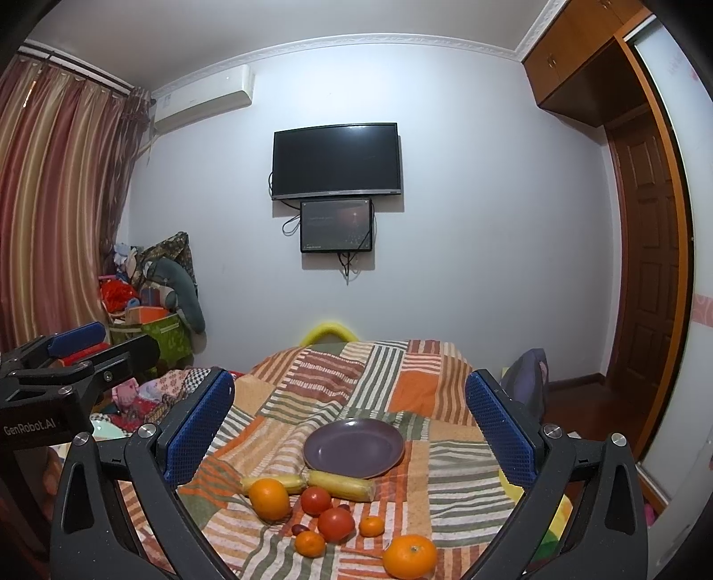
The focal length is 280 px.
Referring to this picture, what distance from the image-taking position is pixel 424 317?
1.53m

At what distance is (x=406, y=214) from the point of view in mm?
1462

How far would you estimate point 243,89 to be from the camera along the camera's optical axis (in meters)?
1.31

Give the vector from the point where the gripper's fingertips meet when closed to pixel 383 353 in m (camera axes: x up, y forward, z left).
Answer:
(-0.145, 0.718, -0.109)

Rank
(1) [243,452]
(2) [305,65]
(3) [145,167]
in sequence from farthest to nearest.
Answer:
(3) [145,167] > (2) [305,65] > (1) [243,452]

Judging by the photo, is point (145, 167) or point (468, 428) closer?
point (468, 428)

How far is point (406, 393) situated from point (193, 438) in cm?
65.5

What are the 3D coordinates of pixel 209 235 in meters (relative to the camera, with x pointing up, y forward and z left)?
(0.388, 1.598, 0.900)

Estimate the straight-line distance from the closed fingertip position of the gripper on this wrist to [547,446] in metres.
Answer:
0.09

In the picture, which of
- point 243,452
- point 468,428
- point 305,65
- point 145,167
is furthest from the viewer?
point 145,167

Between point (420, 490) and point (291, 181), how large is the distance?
4.937 feet

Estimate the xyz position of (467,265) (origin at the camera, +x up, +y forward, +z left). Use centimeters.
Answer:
(17.0, 146.1, -68.0)

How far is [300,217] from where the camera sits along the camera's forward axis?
1.46 metres

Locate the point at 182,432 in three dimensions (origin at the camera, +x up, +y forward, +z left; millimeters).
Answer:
(-45, 70, 54)

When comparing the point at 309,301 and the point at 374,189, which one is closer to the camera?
the point at 374,189

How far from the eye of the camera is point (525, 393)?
1227 mm

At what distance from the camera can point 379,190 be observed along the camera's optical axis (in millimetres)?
1397

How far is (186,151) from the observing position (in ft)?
5.06

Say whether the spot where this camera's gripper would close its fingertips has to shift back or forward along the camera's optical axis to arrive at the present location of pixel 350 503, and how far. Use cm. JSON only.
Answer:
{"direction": "forward", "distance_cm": 20.2}

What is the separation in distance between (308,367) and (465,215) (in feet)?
4.01

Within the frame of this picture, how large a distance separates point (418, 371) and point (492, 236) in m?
1.08

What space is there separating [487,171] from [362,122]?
0.80m

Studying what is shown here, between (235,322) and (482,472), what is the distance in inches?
63.74

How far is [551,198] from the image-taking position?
1335mm

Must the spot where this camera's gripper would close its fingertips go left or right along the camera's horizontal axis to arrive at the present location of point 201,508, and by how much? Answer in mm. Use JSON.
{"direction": "left", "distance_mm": 215}

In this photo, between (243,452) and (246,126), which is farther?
(246,126)

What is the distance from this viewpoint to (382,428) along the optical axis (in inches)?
20.47
